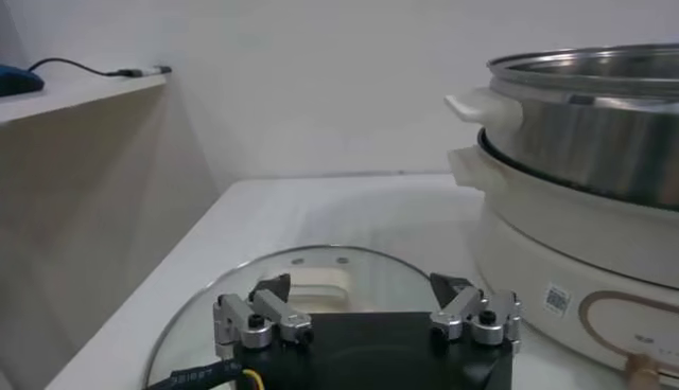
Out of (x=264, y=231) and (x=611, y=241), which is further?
(x=264, y=231)

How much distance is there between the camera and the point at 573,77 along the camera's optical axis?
21.9 cm

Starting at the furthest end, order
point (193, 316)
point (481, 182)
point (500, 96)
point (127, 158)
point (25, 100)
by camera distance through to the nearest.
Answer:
point (127, 158) > point (25, 100) > point (193, 316) > point (481, 182) > point (500, 96)

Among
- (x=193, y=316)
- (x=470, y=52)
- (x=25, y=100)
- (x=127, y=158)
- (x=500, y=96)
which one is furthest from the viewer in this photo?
(x=127, y=158)

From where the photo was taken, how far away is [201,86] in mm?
633

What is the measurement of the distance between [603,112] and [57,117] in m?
0.858

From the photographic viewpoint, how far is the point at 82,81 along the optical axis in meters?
0.550

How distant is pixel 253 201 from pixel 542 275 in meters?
0.457

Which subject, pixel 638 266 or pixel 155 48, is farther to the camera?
pixel 155 48

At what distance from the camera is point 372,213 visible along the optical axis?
0.536 m

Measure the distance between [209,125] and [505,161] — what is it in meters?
0.550

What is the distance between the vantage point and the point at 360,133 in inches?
25.45

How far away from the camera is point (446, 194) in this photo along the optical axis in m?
0.581

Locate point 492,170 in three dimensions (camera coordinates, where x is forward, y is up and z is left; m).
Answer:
(0.302, 0.025, -0.130)

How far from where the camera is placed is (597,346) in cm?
26.3

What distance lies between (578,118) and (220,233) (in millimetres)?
455

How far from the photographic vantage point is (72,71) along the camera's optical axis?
2.008 ft

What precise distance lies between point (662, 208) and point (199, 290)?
0.415 m

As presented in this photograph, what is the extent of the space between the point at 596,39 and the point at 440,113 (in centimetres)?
25.7

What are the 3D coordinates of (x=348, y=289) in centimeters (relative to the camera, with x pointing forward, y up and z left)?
(29.4, -7.7, -0.5)

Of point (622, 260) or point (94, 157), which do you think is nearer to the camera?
point (622, 260)

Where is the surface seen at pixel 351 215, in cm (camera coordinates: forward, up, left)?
(53.7, -2.7, -1.4)

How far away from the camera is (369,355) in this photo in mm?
145
